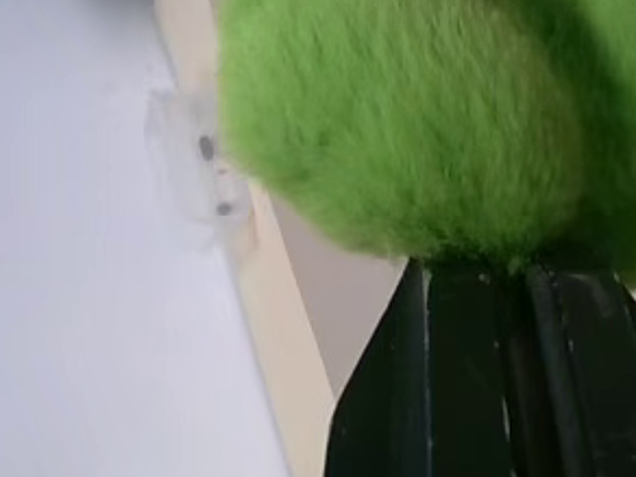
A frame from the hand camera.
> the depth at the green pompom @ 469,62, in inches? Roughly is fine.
About 3in
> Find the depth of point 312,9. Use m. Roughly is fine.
About 0.09m
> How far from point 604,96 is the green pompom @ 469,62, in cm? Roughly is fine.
About 2cm
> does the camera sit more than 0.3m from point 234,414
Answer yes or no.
Yes
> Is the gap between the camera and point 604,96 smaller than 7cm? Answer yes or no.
No
